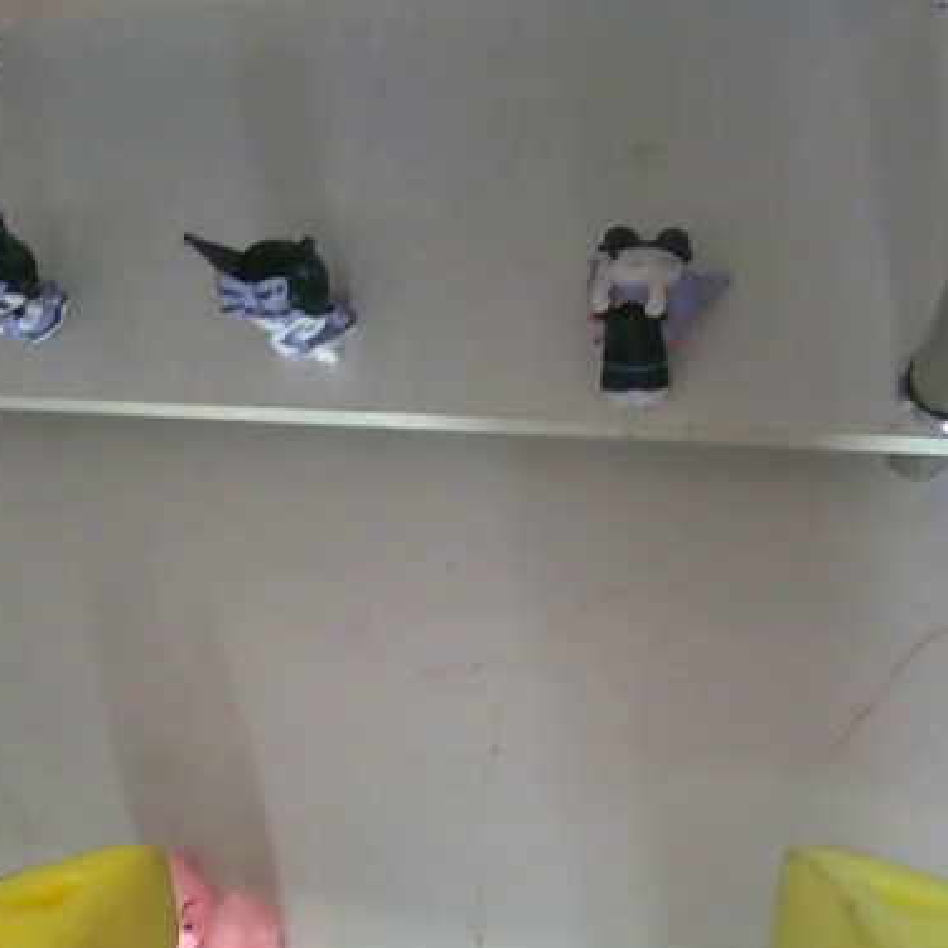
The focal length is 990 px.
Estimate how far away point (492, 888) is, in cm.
38.1
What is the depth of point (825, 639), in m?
0.370
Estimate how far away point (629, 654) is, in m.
0.389
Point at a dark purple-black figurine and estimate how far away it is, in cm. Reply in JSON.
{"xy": [649, 296], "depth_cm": 31.8}
